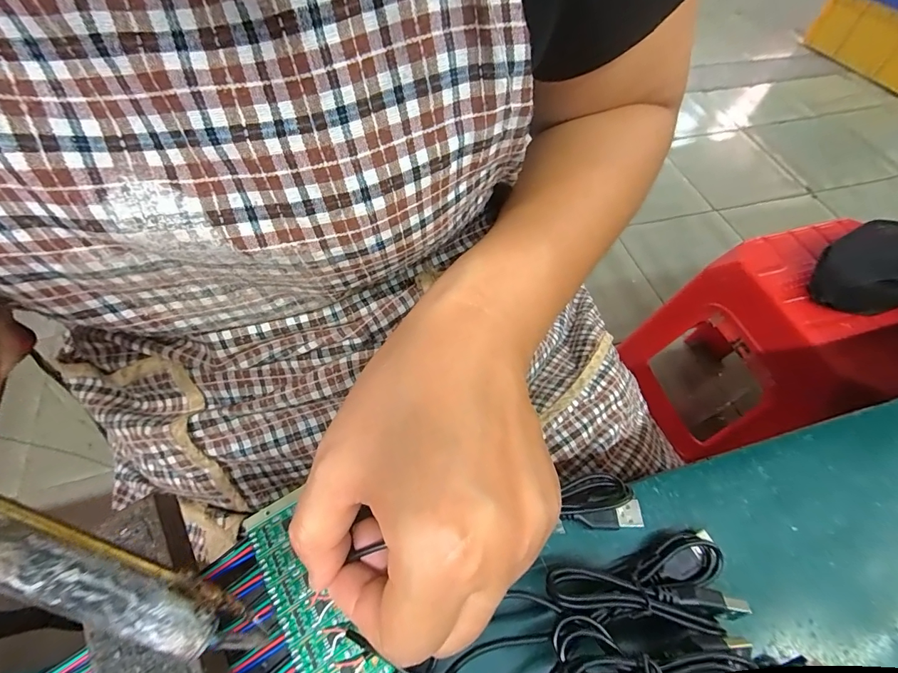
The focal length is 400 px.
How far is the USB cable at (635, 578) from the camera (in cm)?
17.4
